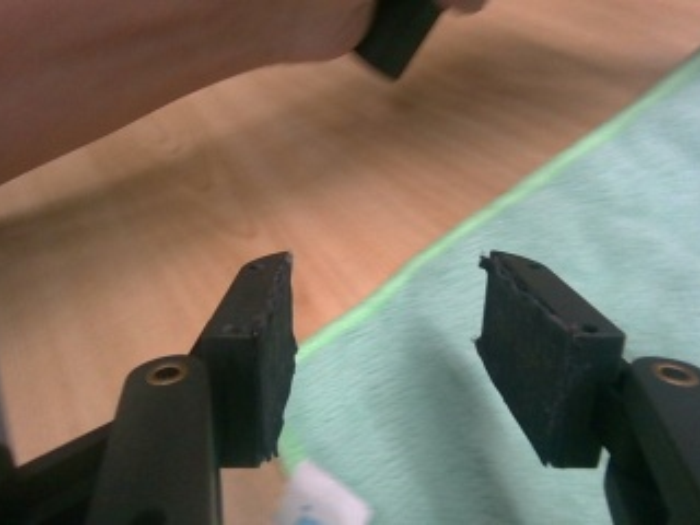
Query: Who's closer to the camera, the point at (355, 285) or the point at (427, 160)?
Result: the point at (355, 285)
Query: Along the viewing direction, how far away is the point at (683, 156)? Roughly is fine.
Result: 167 mm
Query: Which object has the greater depth, the point at (25, 403) or the point at (480, 149)?
Result: the point at (480, 149)
Query: In terms of distance to the camera, which is greater: the point at (270, 250) or the point at (138, 386)?
Result: the point at (270, 250)
Query: how far apart the point at (427, 160) and the point at (480, 149)
Roughly is fine.
Result: 21 mm
